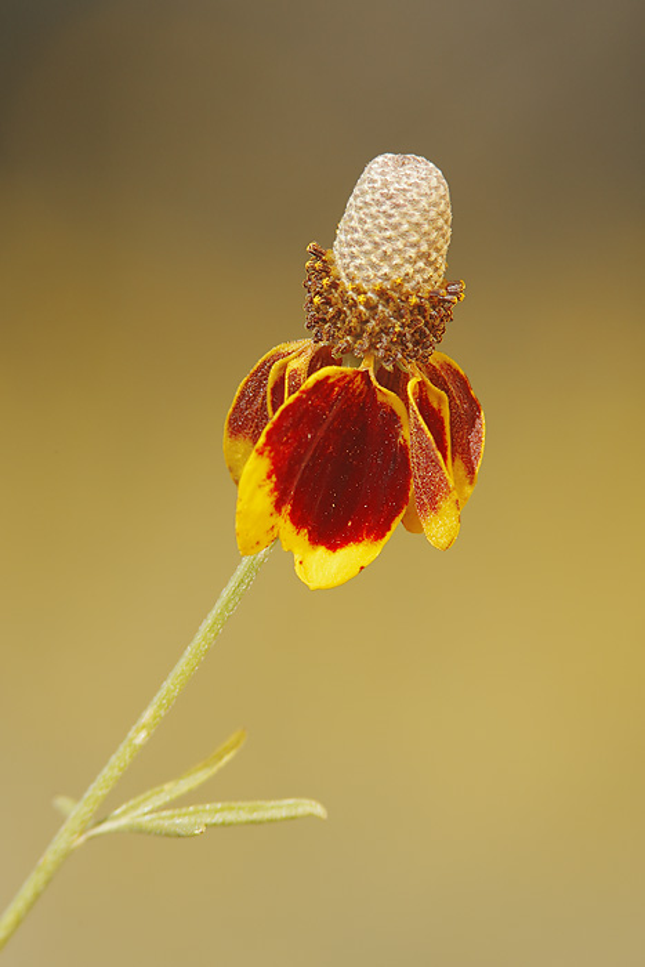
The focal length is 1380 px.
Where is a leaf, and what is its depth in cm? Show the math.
Location: (207, 818)
Edges: (83, 837), (321, 807)
Span in pixels = √((321 - 83)² + (837 - 807)²) = 240 px
Actual span ≈ 2.0 cm
Distance = focal length · actual span / span in pixels = 1380 · 2.0 / 240 = 11.5 cm
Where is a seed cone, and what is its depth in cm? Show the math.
Location: (395, 225)
Edges: (377, 286), (416, 155)
Span in pixels = √((416 - 377)² + (286 - 155)²) = 137 px
Actual span ≈ 1.1 cm
Distance = focal length · actual span / span in pixels = 1380 · 1.1 / 137 = 11.1 cm
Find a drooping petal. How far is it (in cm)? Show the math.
Location: (329, 477)
Edges: (296, 571), (368, 369)
Span in pixels = √((368 - 296)² + (571 - 369)²) = 214 px
Actual span ≈ 1.7 cm
Distance = focal length · actual span / span in pixels = 1380 · 1.7 / 214 = 11.0 cm
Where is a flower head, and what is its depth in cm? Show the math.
Location: (373, 408)
Edges: (315, 586), (415, 155)
Span in pixels = √((415 - 315)² + (586 - 155)²) = 442 px
Actual span ≈ 3.6 cm
Distance = focal length · actual span / span in pixels = 1380 · 3.6 / 442 = 11.2 cm
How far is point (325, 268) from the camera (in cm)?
11.8
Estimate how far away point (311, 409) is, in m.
0.111
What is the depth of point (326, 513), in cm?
11.3
